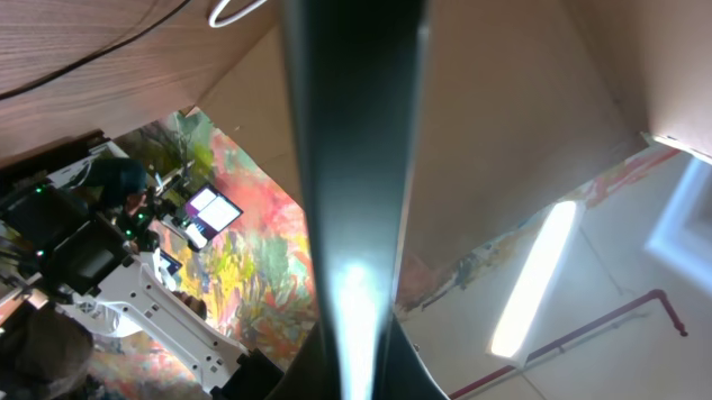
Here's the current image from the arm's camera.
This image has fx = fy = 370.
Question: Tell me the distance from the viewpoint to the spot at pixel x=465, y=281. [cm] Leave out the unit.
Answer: 288.0

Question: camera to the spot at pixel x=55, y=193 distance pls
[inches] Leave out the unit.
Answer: 17.4

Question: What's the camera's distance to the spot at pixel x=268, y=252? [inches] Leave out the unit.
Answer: 110.4

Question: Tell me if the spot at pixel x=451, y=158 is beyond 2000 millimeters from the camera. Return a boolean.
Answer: False

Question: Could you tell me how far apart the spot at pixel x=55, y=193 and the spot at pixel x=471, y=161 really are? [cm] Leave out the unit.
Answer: 83.0

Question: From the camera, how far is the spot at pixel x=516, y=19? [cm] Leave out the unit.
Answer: 78.0

